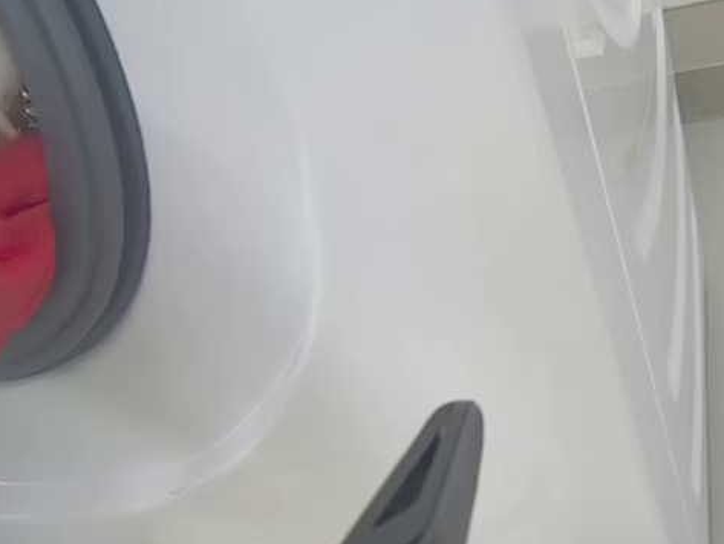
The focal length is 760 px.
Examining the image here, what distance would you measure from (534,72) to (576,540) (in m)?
0.215

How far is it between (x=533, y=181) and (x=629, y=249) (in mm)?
76

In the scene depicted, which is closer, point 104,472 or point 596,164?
point 596,164

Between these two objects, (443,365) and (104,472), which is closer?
(443,365)

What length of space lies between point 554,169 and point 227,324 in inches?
6.18

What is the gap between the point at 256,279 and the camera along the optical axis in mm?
294

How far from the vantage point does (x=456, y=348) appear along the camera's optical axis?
262mm

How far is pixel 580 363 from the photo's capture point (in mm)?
249

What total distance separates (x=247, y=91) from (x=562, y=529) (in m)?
0.214

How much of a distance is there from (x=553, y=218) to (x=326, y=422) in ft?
0.453

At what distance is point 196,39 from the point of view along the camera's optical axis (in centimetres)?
23.9

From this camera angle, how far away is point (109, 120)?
10.65 inches

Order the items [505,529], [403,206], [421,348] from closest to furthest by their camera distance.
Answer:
1. [403,206]
2. [421,348]
3. [505,529]

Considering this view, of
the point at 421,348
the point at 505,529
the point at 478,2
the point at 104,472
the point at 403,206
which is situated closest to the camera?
the point at 478,2

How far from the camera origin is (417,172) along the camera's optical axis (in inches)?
8.75

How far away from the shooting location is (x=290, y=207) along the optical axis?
262 millimetres

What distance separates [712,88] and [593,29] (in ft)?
2.264

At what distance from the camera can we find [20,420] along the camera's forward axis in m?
0.408

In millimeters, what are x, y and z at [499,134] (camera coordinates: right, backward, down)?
(37, -205, -38)

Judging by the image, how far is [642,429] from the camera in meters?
0.269

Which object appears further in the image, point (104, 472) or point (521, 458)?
point (104, 472)

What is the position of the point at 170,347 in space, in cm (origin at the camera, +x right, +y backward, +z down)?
(-7.3, -33.8, 3.1)

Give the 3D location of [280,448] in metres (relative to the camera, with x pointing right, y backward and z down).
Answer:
(-0.031, -0.330, 0.072)
